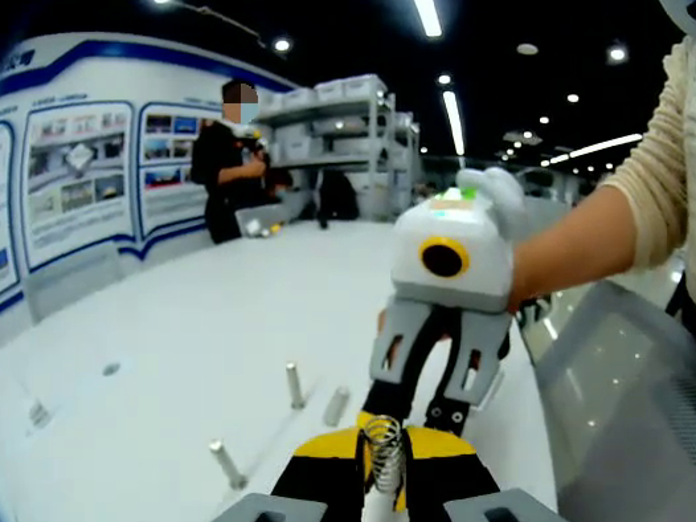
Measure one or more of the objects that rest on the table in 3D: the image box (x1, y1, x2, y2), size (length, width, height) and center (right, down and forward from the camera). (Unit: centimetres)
1. metal cylinder: [209, 440, 247, 489]; [1.6, 0.7, 5.7]; [-9.9, 15.9, 16.3] cm

